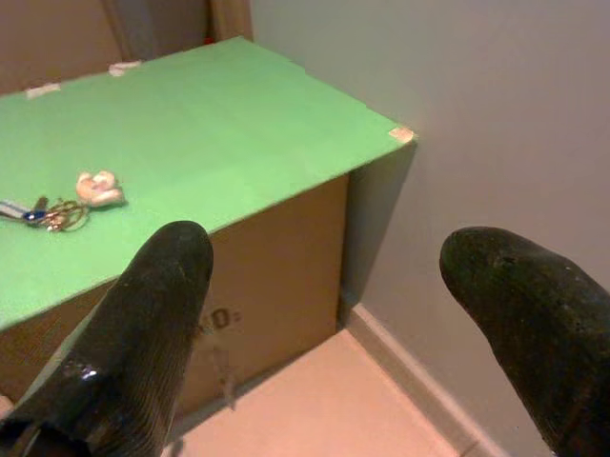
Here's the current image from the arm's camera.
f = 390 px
Of the two, the spot at (x=586, y=159) and the spot at (x=428, y=174), which is closest to the camera? Return JSON.
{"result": "spot at (x=586, y=159)"}

Distance between the spot at (x=310, y=140) and the spot at (x=114, y=180) please
In centimetres, please. Return JSON.
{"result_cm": 20.9}

Does the camera see the spot at (x=114, y=180) at a greater distance than the spot at (x=310, y=140)? Return JSON.
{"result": false}

What's the distance from my viewpoint to the spot at (x=371, y=387) (centimetres)? Return JSON.
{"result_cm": 73.1}

The spot at (x=550, y=212) — depth (centimetres)? Return JSON.
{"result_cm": 35.1}

how far away is the spot at (x=37, y=219) from the camera in this shot
In centimetres, please. Return JSON.
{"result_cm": 34.6}

